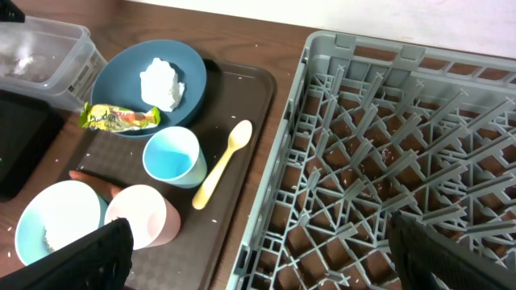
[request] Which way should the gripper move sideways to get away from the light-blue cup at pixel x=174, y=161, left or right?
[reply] right
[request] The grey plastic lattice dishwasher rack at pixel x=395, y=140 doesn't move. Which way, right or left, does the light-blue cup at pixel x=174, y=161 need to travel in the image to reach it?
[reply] right
